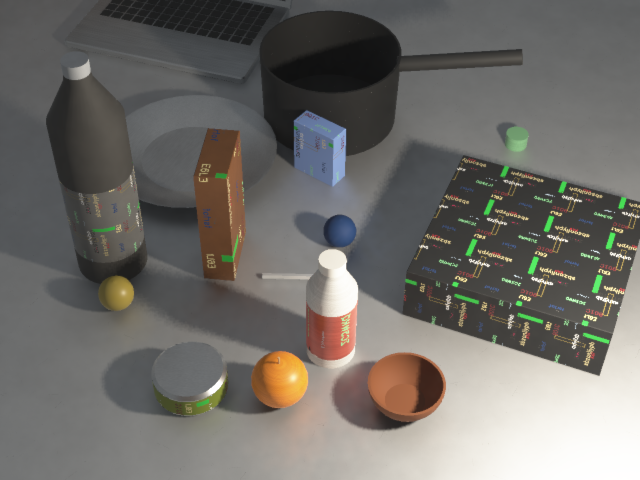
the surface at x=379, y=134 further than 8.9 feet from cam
No

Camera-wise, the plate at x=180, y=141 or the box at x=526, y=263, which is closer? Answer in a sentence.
The box is the nearer one.

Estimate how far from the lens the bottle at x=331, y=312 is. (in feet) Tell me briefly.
Estimated at 3.8 feet.

